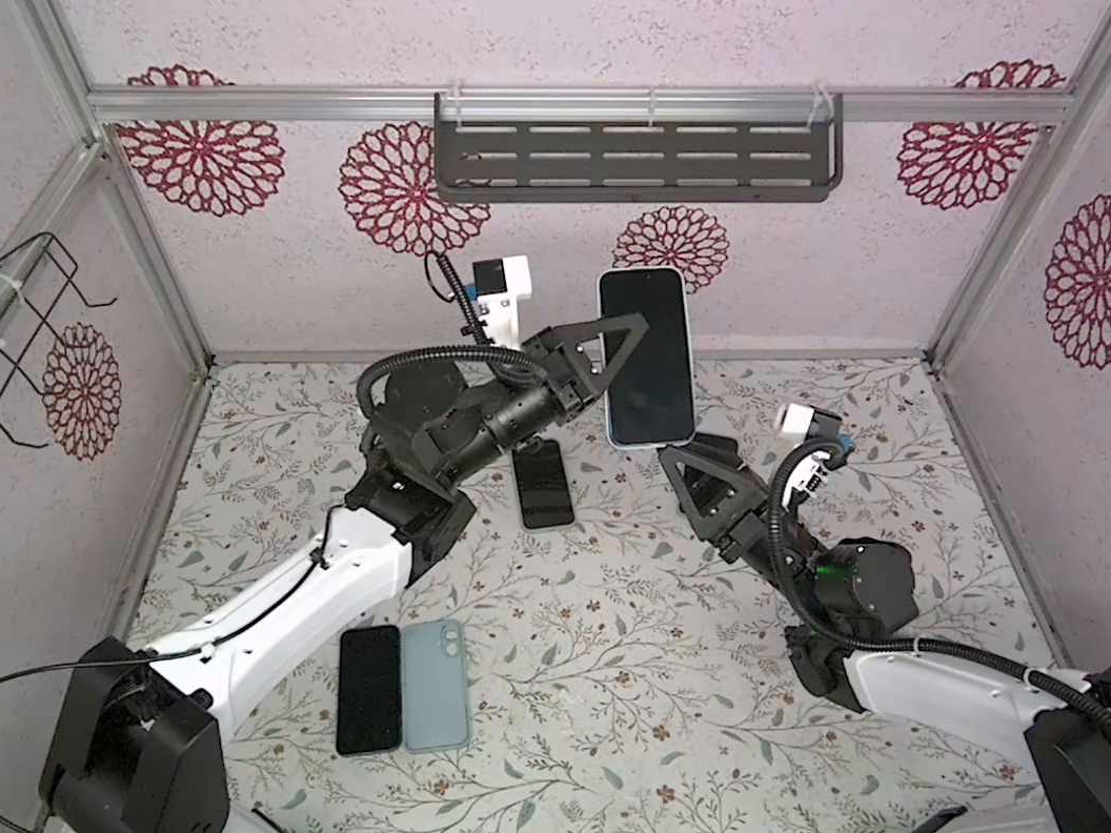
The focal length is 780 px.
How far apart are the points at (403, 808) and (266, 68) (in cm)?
84.9
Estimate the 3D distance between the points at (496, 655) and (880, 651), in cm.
45.6
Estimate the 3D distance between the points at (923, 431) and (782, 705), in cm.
49.9
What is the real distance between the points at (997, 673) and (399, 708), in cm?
60.4
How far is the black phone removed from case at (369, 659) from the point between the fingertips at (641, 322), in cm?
52.3
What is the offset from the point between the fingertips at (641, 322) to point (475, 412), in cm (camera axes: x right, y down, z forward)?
-13.1, 7.7, -8.4
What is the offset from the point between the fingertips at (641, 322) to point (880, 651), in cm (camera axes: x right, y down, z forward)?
18.1, 26.2, -3.9
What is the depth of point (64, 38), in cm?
87.4
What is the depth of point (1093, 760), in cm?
44.6
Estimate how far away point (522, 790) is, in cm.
83.7
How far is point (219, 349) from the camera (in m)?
1.26
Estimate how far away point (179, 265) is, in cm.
114.1
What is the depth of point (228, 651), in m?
0.46
